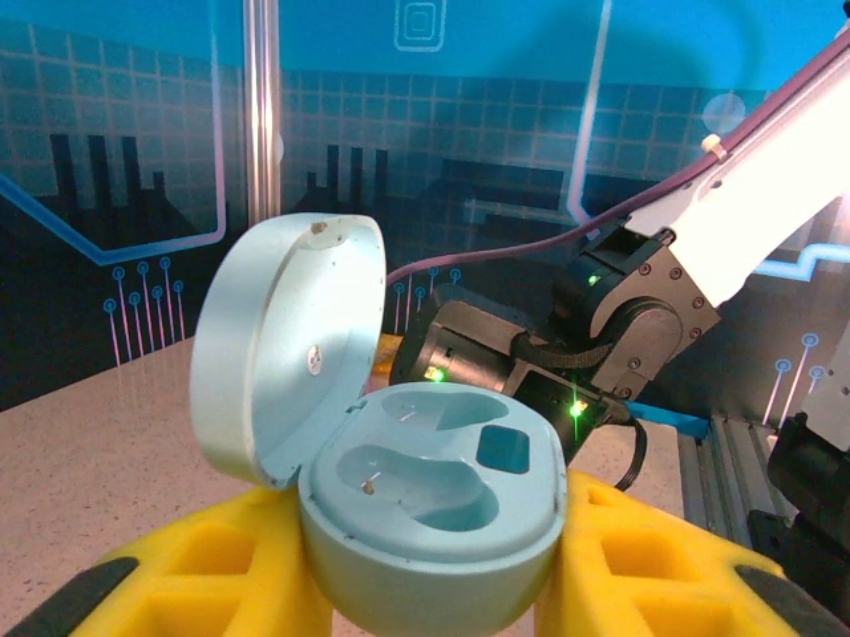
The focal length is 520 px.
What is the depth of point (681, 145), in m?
0.622
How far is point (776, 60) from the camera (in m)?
0.568
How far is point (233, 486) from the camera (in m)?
0.482
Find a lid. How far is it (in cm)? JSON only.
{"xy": [287, 332], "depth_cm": 8.5}
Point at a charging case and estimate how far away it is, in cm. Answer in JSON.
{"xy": [432, 483], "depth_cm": 7.6}
